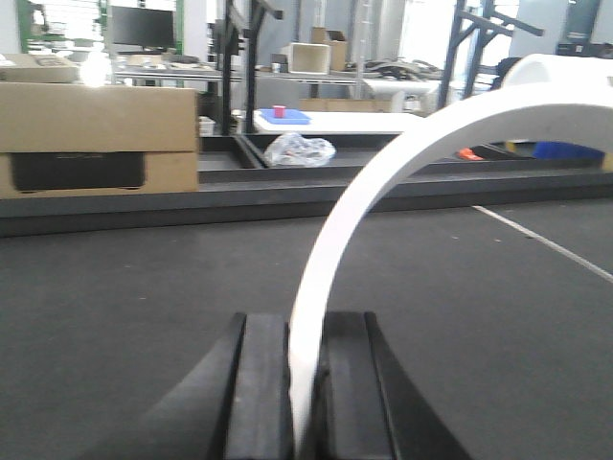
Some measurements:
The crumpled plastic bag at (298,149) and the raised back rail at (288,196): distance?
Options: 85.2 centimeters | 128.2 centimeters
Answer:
85.2 centimeters
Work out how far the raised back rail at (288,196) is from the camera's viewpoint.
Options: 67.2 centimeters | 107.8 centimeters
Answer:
107.8 centimeters
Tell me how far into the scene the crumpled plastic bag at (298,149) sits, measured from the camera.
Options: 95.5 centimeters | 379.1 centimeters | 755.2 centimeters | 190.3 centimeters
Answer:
190.3 centimeters
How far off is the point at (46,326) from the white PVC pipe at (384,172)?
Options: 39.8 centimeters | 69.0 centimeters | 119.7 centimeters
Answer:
69.0 centimeters
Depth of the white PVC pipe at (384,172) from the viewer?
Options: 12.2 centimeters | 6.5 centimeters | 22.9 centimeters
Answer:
12.2 centimeters
